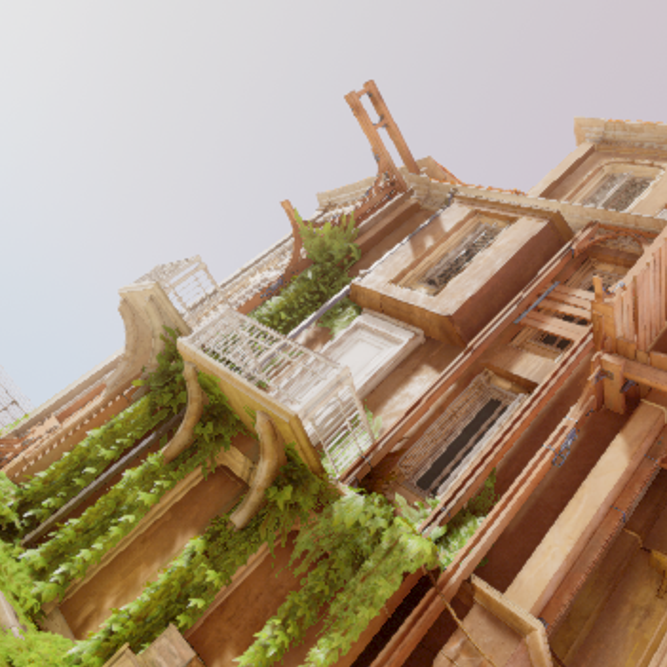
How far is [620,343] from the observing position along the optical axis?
365 inches

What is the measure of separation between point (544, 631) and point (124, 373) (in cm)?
1154

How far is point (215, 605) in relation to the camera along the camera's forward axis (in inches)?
368

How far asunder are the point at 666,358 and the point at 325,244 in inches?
340

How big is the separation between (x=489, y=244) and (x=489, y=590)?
792cm

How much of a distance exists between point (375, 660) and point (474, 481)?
2.79m

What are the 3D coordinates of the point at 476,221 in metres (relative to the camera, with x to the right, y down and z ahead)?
(3.46, -2.76, 14.44)

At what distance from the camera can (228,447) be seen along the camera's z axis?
11230 millimetres

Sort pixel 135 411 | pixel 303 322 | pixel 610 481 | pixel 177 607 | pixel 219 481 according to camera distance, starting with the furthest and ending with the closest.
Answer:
pixel 303 322 > pixel 135 411 > pixel 219 481 > pixel 177 607 > pixel 610 481

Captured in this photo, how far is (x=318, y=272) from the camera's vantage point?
14939mm

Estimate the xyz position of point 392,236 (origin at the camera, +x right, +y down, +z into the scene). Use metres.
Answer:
(1.57, -2.61, 15.87)

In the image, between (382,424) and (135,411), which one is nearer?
(382,424)

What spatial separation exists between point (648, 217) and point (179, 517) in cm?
1078

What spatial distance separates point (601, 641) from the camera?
904 cm

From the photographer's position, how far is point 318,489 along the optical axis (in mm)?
9724

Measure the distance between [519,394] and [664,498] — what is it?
2746 millimetres

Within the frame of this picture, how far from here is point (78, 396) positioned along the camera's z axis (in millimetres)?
17185

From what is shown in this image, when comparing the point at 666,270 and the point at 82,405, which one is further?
the point at 82,405

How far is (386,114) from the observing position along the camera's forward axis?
16399 millimetres

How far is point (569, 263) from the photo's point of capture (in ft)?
42.1

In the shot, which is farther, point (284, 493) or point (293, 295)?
point (293, 295)

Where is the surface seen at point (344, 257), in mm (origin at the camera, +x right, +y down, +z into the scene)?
(299, -1971, 15230)

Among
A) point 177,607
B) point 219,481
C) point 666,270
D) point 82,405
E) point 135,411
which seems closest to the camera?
point 177,607
